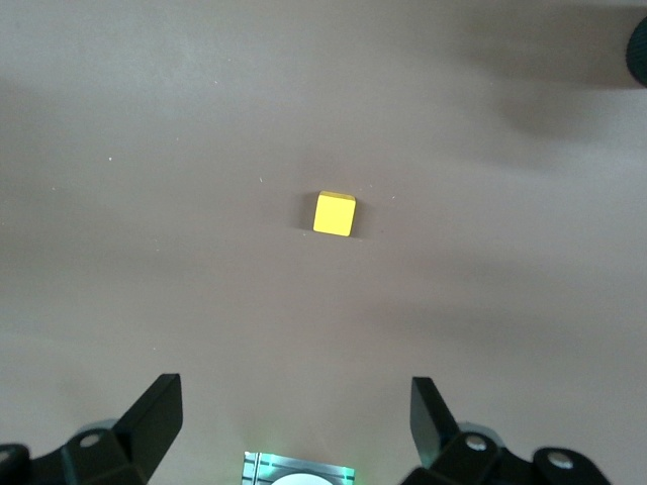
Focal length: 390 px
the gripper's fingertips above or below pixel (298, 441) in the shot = above
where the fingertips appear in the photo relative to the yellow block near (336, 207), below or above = below
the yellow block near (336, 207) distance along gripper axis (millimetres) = 359
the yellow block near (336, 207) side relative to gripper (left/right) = right
